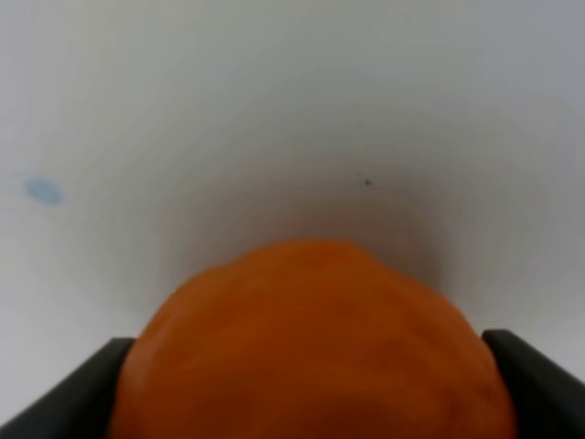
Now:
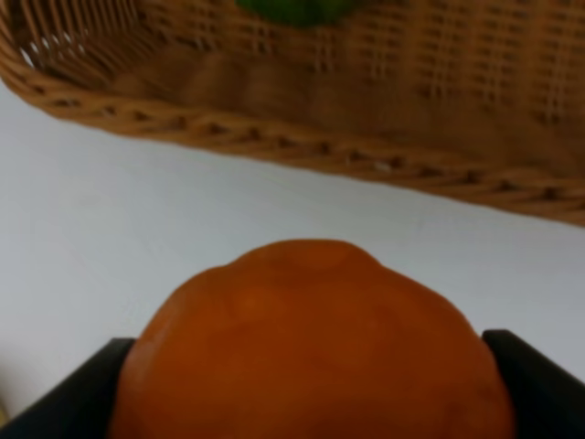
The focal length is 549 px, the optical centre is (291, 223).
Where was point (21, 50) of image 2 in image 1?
out of view
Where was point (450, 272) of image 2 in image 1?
out of view
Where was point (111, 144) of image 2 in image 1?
out of view
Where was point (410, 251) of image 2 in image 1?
out of view
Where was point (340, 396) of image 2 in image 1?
moved
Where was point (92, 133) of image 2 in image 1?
out of view
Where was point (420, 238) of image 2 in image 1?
out of view
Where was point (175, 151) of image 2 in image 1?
out of view
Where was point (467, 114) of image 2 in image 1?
out of view
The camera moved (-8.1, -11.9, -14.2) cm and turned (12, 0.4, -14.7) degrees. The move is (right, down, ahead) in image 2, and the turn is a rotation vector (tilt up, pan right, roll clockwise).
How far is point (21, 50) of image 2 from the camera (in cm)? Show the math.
In image 1: out of view, so can't triangulate
Estimated depth ≈ 16.7 cm
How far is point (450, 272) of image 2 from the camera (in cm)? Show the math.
In image 1: out of view, so can't triangulate
Estimated depth ≈ 24.5 cm
